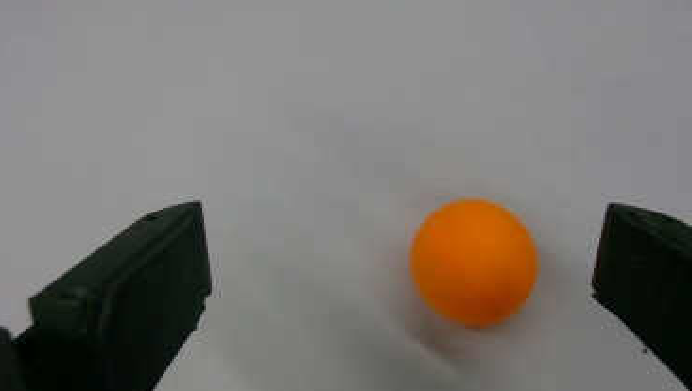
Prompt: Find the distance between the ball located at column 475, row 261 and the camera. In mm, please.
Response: 123 mm

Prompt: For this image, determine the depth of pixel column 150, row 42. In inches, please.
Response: 8.3 in

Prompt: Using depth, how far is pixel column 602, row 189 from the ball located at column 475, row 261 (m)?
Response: 0.084 m

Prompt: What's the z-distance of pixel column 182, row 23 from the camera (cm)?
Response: 21.6 cm

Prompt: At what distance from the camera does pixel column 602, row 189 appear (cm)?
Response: 16.7 cm

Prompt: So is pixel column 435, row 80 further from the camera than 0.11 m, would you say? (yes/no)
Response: yes

